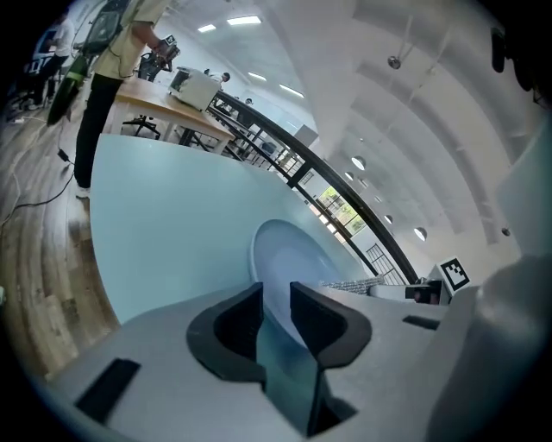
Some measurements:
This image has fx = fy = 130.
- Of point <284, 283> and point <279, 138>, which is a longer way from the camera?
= point <279, 138>
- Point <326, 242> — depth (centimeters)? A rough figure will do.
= 53
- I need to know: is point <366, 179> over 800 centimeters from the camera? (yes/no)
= No
